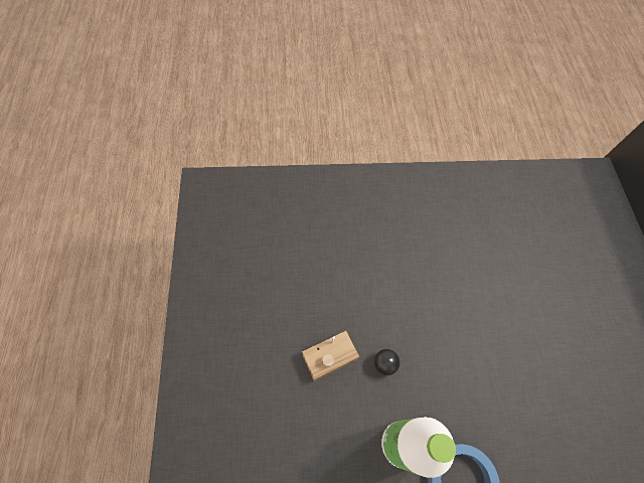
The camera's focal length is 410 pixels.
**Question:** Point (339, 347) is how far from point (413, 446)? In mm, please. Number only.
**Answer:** 215

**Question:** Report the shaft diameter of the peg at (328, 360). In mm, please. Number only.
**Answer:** 18

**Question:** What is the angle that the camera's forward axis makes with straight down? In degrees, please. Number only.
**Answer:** 25

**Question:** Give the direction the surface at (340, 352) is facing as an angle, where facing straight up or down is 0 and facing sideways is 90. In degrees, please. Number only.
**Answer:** 0

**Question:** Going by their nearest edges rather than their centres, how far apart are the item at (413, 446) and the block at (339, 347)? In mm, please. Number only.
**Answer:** 113

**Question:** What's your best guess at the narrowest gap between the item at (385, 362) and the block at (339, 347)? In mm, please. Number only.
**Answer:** 26

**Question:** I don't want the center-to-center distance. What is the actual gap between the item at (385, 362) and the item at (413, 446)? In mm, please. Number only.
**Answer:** 70

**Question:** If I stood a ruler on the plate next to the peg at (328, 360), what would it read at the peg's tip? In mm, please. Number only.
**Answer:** 16

